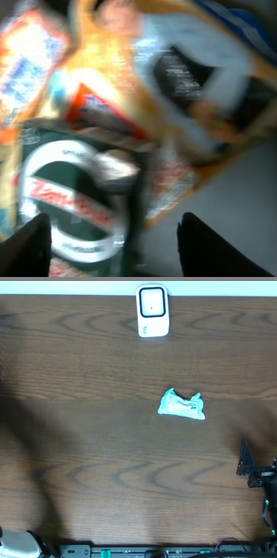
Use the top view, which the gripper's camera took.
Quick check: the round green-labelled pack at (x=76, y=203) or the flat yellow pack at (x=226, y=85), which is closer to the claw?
round green-labelled pack
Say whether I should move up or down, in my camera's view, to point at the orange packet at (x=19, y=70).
up
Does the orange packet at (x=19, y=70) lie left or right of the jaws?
left
